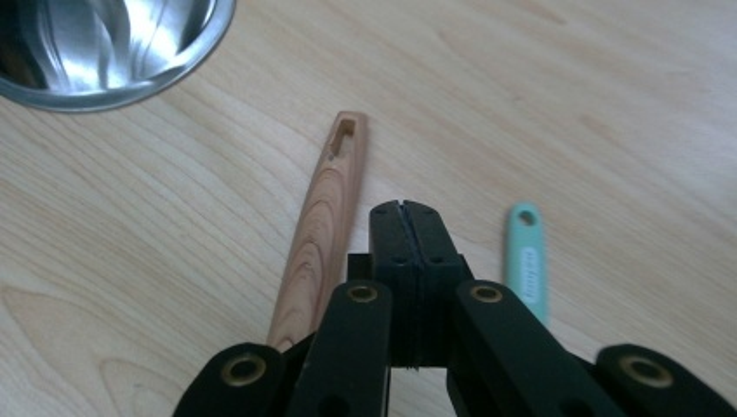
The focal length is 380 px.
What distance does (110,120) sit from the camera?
0.19m

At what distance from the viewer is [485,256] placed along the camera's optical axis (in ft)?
0.57

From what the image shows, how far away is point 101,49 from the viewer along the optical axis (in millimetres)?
196

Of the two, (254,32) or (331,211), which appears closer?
(331,211)

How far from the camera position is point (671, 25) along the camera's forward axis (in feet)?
0.72

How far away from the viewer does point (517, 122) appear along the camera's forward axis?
196mm

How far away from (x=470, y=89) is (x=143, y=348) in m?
0.20

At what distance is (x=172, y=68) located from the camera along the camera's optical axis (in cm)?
19.5

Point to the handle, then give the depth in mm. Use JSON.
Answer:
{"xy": [318, 228], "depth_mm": 167}

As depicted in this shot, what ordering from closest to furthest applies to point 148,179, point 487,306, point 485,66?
point 487,306, point 148,179, point 485,66

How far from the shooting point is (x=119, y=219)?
0.17 m

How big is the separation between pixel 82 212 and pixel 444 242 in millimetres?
173

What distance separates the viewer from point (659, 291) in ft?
0.56

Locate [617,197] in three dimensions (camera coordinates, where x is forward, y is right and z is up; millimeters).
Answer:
(185, 123, 5)

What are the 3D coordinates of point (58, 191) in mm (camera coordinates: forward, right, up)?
(177, -146, 8)

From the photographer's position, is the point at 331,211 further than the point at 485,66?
No

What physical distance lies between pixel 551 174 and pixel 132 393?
210mm

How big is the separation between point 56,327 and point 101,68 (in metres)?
0.13
